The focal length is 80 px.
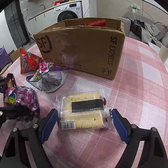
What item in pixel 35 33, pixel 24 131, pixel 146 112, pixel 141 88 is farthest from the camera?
pixel 35 33

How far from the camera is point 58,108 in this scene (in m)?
0.118

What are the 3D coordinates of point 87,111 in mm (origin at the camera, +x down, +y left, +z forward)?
(37, -5, 104)

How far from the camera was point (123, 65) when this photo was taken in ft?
0.591

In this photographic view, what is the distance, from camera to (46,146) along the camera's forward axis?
8.5cm

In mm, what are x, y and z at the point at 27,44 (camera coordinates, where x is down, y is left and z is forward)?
(-1310, 1801, 1820)

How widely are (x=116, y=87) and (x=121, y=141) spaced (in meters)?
0.098

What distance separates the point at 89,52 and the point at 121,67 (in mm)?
97

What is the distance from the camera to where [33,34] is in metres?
1.815

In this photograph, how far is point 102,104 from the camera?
0.114 metres

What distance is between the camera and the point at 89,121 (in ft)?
0.319

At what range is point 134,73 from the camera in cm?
16.3

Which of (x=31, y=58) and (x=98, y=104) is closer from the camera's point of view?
(x=98, y=104)

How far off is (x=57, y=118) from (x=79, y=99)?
4.3 centimetres

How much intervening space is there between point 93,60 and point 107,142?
0.133 m

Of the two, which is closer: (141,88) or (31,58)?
(141,88)

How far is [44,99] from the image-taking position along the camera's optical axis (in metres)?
0.138
